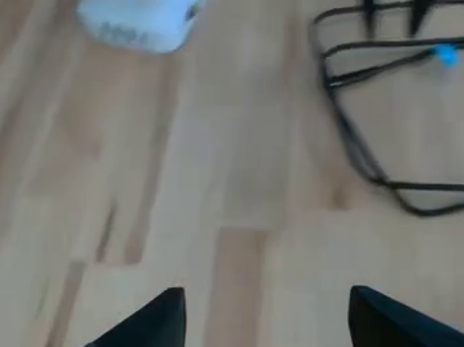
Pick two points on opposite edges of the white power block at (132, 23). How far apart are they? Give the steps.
True size ≈ 8.8 cm
Edges: (82, 23), (192, 23)
Size in pixels = 192 − 82 = 110 px
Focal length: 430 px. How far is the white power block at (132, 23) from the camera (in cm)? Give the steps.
Depth = focal length × true size ÷ size in pixels = 430 × 8.8 ÷ 110 = 34.4 cm
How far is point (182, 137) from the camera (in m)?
0.308
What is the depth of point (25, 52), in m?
0.345
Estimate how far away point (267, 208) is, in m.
0.282
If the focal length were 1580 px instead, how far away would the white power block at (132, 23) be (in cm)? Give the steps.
Depth = focal length × true size ÷ size in pixels = 1580 × 8.8 ÷ 110 = 126.4 cm
